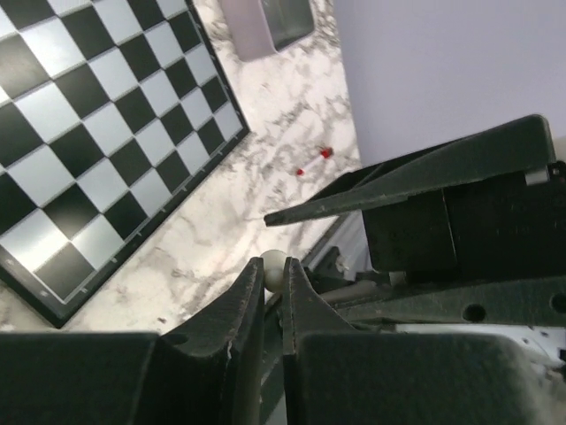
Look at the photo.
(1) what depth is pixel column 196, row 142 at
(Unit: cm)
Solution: 38.5 cm
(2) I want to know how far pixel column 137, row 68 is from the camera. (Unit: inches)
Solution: 12.9 in
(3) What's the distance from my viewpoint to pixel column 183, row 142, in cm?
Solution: 37.1 cm
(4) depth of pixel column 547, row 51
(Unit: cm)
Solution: 56.2 cm
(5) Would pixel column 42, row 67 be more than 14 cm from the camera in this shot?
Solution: yes
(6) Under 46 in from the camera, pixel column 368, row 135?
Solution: yes
